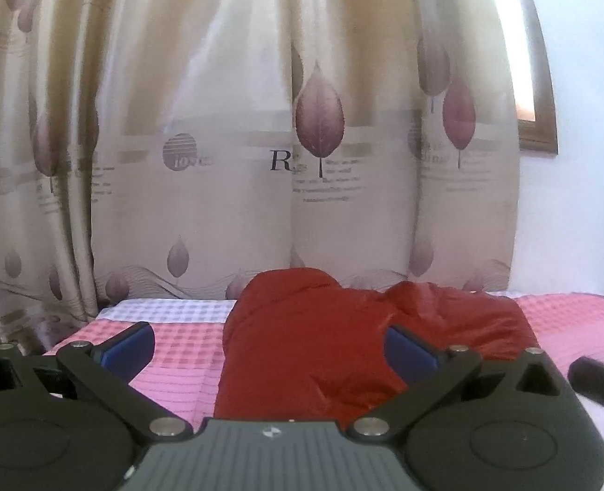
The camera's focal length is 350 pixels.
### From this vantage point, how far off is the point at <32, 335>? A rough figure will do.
Approx. 0.73 m

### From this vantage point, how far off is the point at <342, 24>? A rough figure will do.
Approx. 0.54 m

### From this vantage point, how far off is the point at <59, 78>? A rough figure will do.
Approx. 0.54 m

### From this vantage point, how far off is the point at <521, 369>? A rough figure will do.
Approx. 0.08 m

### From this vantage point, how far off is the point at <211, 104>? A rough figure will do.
Approx. 0.61 m

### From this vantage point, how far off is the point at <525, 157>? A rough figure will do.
Approx. 0.61 m

